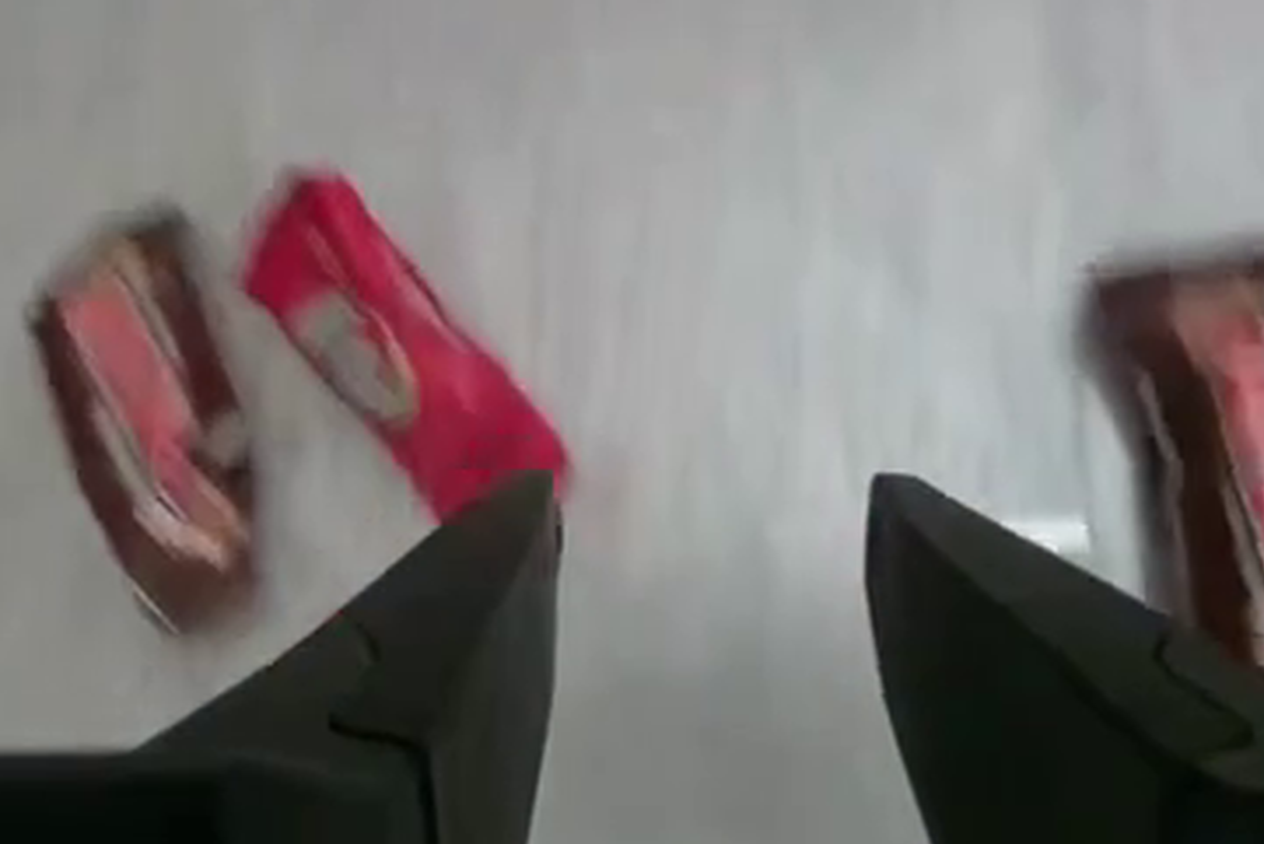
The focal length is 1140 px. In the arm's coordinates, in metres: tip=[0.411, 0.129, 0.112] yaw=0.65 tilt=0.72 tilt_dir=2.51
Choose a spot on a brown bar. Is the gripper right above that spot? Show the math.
Brown bar: pixel (1234, 355)
Going straight down, the gripper lands at: (811, 603)
Error right in the picture ≈ 0.074 m
Error up in the picture ≈ 0.038 m
Picture right, in the arm's axes = (cos(yaw), sin(yaw)) = (cos(0.65), sin(0.65)) = (0.796, 0.605)
Picture up, in the arm's axes = (-sin(yaw), cos(yaw)) = (-0.605, 0.796)
Move = error right × picture right + error up × picture up = 0.074 × (0.796, 0.605) + 0.038 × (-0.605, 0.796) = (0.036, 0.075) m
Target = tip + move = (0.411, 0.129) + (0.036, 0.075) = (0.447, 0.204) m
Distance to move = √(0.036² + 0.075²) = 0.083 m
Lined up (within 0.02 m)? 0.083 ≥ 0.02, so no
